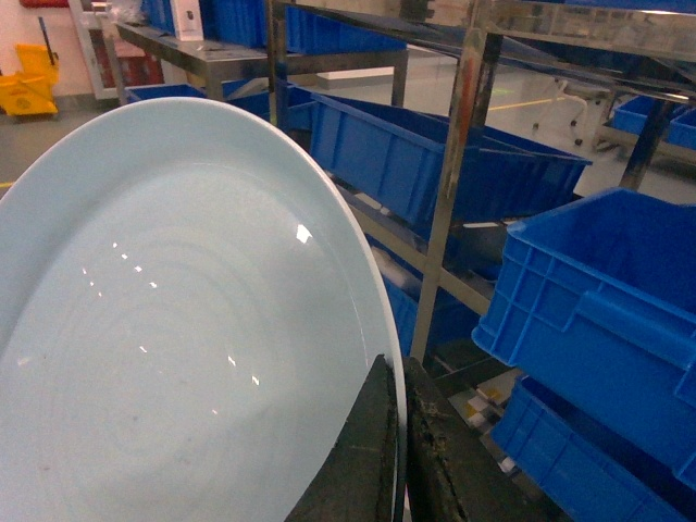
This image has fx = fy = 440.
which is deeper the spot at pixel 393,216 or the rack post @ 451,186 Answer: The spot at pixel 393,216.
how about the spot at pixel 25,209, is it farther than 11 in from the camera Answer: No.
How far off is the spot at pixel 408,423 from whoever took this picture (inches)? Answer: About 3.3 in.
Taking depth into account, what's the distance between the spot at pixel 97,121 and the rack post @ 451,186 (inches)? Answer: About 25.1 in.
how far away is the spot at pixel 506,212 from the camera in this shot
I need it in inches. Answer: About 42.5 in.
